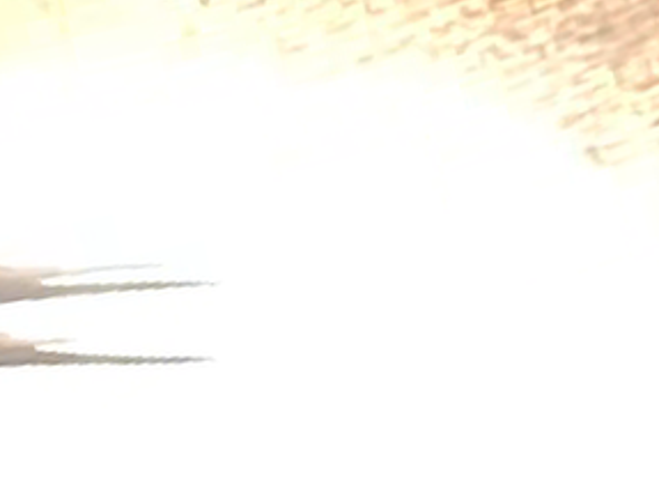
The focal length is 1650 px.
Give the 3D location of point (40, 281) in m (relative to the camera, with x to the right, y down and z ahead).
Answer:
(-0.046, 0.006, 0.266)

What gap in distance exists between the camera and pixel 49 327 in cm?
26.2

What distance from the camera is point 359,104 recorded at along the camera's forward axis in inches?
11.22

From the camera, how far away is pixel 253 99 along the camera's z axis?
11.24 inches

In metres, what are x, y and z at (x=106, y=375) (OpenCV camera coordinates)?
(-0.035, 0.020, 0.259)

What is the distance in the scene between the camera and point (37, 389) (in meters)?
0.26

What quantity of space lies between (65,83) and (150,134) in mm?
18

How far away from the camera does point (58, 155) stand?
278mm

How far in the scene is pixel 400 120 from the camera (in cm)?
28.2

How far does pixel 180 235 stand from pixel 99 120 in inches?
1.05

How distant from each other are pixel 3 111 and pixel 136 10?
0.03 meters

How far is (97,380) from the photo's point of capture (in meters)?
0.26

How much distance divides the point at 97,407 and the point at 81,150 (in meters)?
0.05

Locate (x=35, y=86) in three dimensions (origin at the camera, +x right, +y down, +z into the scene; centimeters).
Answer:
(-5.1, -2.8, 28.6)

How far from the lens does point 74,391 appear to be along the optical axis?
0.26 metres

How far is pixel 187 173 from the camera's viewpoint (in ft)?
0.91
